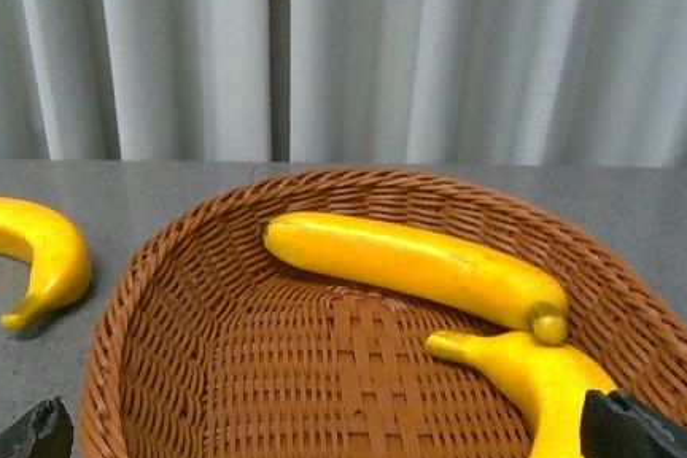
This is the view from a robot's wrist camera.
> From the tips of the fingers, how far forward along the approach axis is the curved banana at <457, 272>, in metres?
Roughly 0.231 metres ahead of the tips.
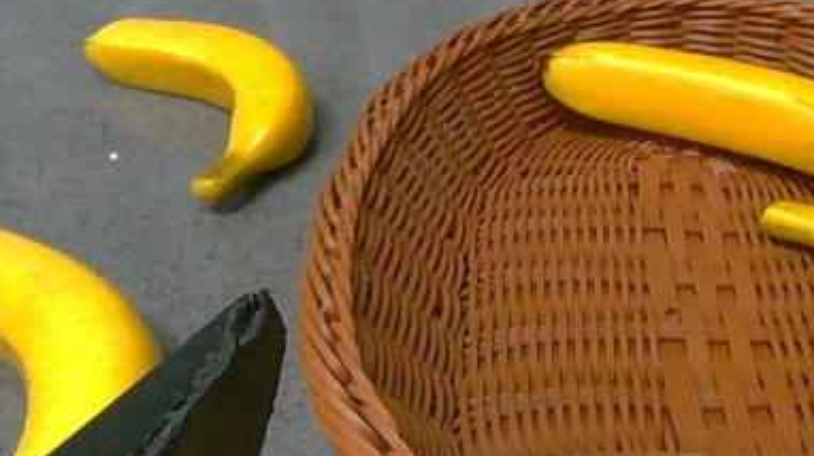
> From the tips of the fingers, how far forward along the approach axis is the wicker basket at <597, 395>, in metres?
Roughly 0.120 metres ahead of the tips.
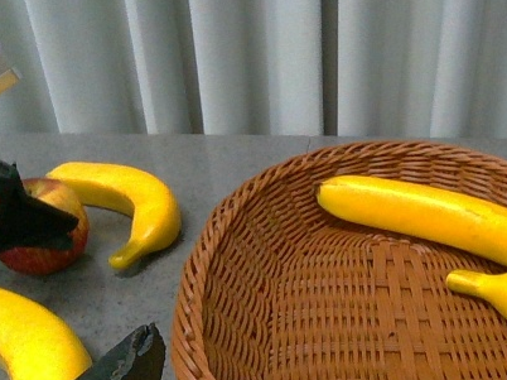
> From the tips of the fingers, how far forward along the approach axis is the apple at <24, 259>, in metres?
Roughly 0.227 metres ahead of the tips.
